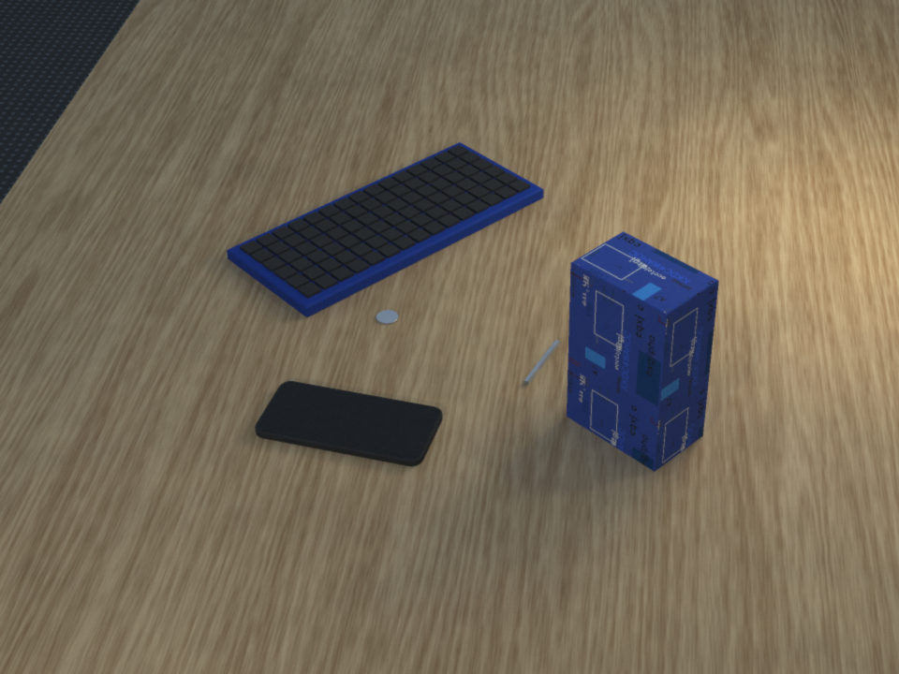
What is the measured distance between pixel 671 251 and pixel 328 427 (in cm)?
41.0

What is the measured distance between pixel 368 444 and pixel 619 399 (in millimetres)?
209

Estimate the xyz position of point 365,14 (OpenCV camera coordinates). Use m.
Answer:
(-0.106, -0.407, 1.882)

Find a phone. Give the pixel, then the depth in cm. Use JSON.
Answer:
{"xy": [349, 423], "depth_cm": 124.5}

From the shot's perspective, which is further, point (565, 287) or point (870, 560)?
point (565, 287)

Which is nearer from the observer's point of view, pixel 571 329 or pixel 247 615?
pixel 247 615

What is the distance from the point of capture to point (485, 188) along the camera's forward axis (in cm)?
152.0

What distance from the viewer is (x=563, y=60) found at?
5.803 feet

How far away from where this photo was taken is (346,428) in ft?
4.071

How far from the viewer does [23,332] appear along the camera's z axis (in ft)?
4.499

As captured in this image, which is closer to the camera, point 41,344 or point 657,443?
point 657,443

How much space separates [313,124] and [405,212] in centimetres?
23.8

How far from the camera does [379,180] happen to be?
60.60 inches

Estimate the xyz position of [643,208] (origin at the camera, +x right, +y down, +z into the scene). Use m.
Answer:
(0.197, -0.130, 1.509)

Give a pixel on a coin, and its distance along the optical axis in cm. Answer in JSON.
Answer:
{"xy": [387, 317], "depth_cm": 137.1}

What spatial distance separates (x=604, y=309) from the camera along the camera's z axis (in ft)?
3.789

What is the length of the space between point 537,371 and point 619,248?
17.2cm

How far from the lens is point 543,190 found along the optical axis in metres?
1.521

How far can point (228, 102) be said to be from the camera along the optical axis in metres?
1.709
